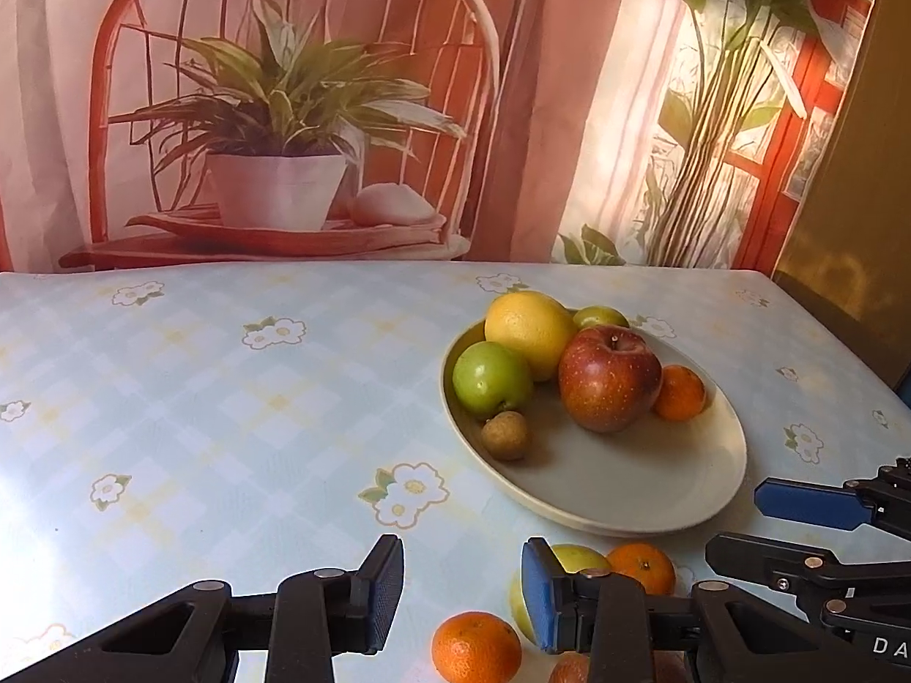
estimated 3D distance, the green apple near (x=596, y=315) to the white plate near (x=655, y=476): 115 millimetres.
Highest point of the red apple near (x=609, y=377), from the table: 64 millimetres.
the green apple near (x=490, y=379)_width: 44 millimetres.
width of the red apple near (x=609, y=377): 59 millimetres.
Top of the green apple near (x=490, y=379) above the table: 46 millimetres.
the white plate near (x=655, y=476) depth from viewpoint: 309 millimetres.
